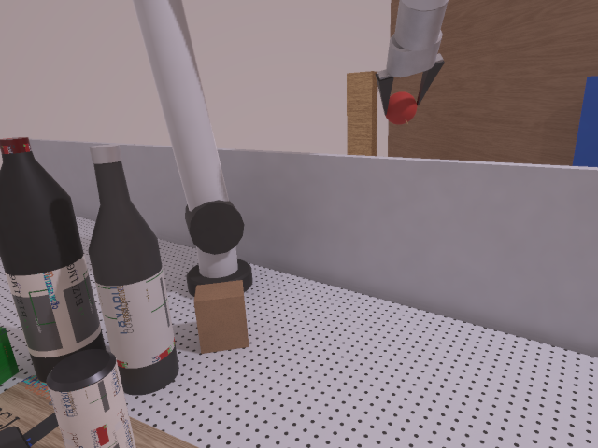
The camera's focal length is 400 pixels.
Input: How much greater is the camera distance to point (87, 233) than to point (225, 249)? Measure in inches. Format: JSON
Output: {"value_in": 16.8}
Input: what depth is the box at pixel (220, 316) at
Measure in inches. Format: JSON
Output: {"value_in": 21.7}
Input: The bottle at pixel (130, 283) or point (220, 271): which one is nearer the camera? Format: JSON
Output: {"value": "bottle at pixel (130, 283)"}
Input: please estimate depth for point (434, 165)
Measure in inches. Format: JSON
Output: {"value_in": 23.0}
